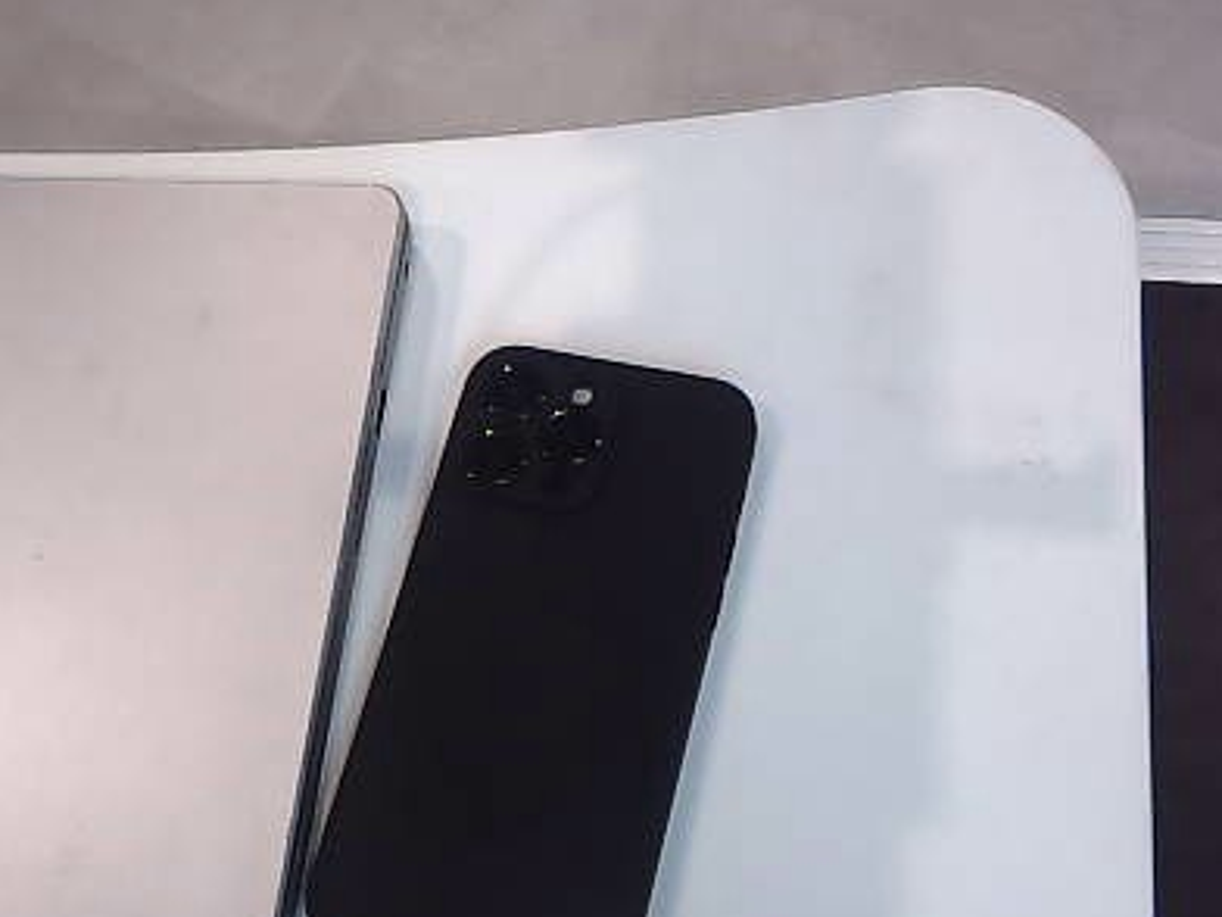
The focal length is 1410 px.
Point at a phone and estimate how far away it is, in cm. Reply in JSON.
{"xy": [540, 665], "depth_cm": 34.6}
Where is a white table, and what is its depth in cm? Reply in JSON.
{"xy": [914, 653], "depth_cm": 34.9}
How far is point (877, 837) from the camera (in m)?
0.334
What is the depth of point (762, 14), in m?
1.260
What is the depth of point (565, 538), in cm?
36.4
